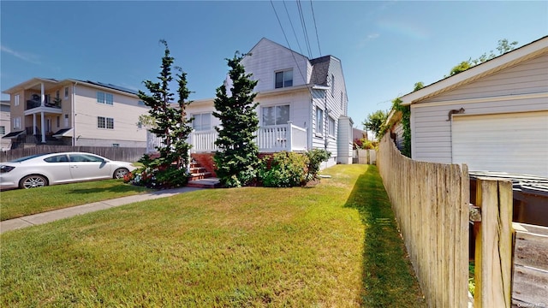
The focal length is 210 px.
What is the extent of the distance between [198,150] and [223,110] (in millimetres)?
3277

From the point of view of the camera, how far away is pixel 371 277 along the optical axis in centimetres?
251

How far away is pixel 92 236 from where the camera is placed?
378 centimetres

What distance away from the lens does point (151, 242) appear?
3.47m

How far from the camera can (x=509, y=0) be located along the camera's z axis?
7305 mm

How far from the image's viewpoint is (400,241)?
346 cm

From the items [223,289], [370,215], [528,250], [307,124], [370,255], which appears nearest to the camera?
[528,250]

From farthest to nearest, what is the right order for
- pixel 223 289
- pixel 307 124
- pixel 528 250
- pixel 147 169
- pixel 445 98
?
pixel 307 124 → pixel 147 169 → pixel 445 98 → pixel 223 289 → pixel 528 250

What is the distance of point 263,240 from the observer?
3.40m

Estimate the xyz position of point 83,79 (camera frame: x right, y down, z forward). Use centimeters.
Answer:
(-2076, -807, 2316)

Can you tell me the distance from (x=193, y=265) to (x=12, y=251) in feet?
10.2

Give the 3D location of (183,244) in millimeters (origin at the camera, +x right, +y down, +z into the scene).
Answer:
(-1435, 1435, 3375)

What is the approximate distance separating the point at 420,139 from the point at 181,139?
899cm

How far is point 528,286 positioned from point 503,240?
0.70 ft

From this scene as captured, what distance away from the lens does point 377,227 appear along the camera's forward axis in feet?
13.2

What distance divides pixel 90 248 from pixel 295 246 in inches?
126

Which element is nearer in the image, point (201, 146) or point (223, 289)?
point (223, 289)

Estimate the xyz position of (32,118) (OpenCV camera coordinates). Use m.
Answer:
(-29.20, -4.29, 25.66)

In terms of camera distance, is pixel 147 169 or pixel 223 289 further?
pixel 147 169

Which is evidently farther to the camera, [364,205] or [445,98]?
[445,98]

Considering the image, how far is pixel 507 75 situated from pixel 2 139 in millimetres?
43657

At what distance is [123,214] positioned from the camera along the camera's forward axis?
5.01m

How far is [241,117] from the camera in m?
8.31
